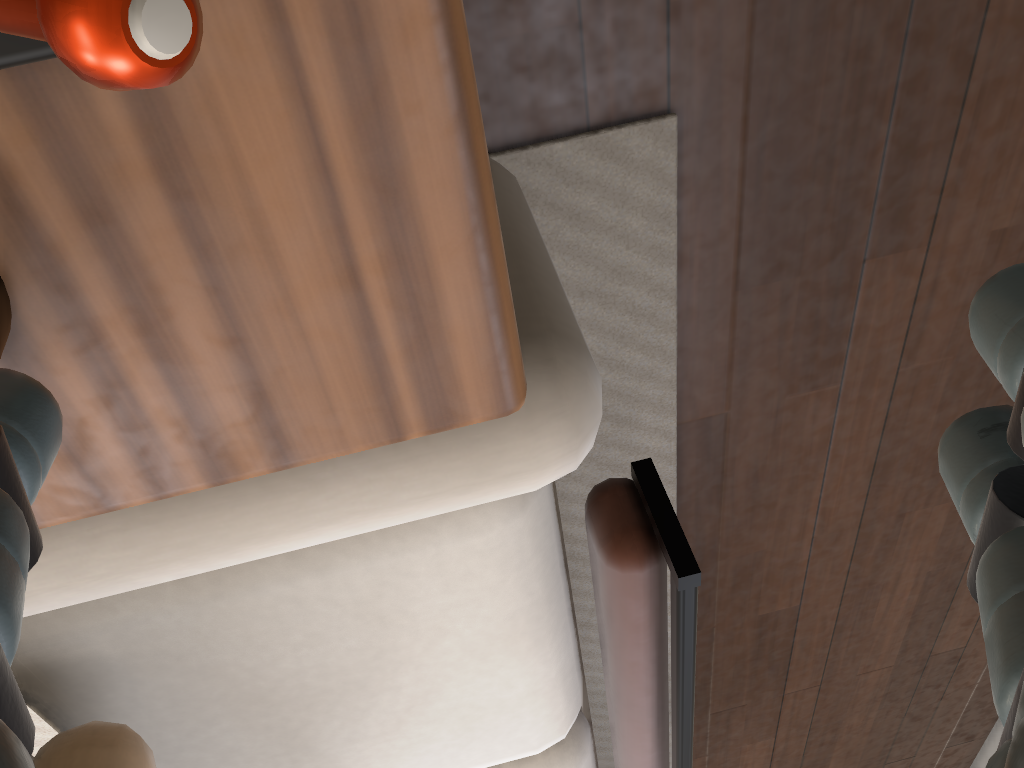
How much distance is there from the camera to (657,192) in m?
1.432

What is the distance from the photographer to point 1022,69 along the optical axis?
143.7 centimetres

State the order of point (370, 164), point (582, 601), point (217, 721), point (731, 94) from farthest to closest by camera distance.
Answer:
point (582, 601)
point (731, 94)
point (217, 721)
point (370, 164)

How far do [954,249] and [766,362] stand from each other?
415 millimetres

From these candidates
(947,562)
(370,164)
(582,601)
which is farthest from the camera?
(947,562)

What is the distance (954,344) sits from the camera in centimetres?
187.0

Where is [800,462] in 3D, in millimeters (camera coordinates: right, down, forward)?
(686, 187, 2043)

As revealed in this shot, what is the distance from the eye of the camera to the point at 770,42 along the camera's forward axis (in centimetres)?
131.4

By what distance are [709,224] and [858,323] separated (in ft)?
1.525

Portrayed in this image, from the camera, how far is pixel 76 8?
0.734ft

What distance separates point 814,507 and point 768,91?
118.2 centimetres

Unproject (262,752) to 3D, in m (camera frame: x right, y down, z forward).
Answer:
(-0.371, 0.548, 1.279)

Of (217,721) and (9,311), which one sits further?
(217,721)

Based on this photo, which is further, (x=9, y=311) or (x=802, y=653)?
(x=802, y=653)

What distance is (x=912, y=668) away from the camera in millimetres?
2961

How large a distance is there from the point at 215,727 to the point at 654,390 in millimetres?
1007

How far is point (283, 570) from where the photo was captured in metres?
1.016

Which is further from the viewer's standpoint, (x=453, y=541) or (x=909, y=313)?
(x=909, y=313)

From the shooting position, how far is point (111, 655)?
1.048m

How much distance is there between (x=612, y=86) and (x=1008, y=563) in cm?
130.2

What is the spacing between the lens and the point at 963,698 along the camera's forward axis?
323.6cm

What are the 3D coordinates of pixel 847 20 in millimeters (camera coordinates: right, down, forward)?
(514, -556, 1315)

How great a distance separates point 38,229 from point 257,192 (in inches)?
4.57
